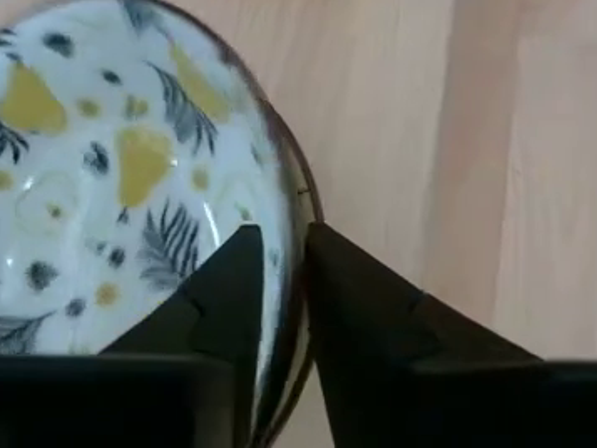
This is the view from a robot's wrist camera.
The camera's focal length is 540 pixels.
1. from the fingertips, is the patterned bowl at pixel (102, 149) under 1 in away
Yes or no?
no
